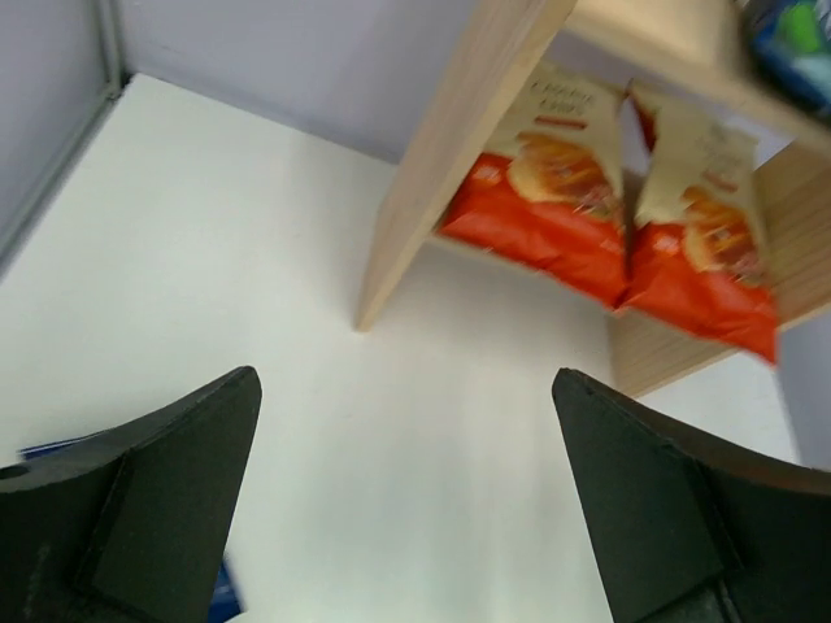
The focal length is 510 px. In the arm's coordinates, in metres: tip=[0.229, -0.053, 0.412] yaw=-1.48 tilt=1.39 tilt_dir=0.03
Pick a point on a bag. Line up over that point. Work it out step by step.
Bag: at (538, 200)
Going straight down, the gripper lands at: (271, 530)
Offset right in the image ≈ 0.164 m
Offset up in the image ≈ 0.249 m
Image right, in the arm's axes = (cos(yaw), sin(yaw)) = (cos(-1.48), sin(-1.48)) = (0.091, -0.996)
Image up, in the arm's axes = (-sin(yaw), cos(yaw)) = (0.996, 0.091)
Move = offset right × image right + offset up × image up = 0.164 × (0.091, -0.996) + 0.249 × (0.996, 0.091) = (0.263, -0.141) m
Target = tip + move = (0.229, -0.053) + (0.263, -0.141) = (0.492, -0.194) m
Distance to move = √(0.263² + (-0.141)²) = 0.298 m
Already lined up (within 0.02 m)? 0.298 ≥ 0.02, so no
